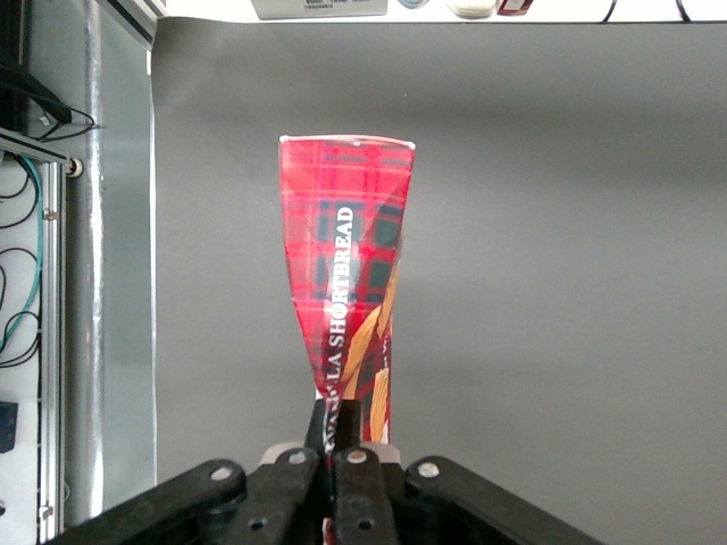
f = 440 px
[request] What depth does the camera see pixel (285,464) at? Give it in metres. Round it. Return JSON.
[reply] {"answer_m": 0.11}
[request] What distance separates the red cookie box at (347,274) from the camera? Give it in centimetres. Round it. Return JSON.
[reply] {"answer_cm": 13}
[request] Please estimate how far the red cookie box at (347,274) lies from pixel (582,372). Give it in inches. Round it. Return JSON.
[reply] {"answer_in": 21}
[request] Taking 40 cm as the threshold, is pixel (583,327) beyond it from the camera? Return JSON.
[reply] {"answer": true}
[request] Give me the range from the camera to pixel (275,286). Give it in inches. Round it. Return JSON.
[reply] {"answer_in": 22}
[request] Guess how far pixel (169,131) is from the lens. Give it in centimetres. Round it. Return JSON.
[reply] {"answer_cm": 56}
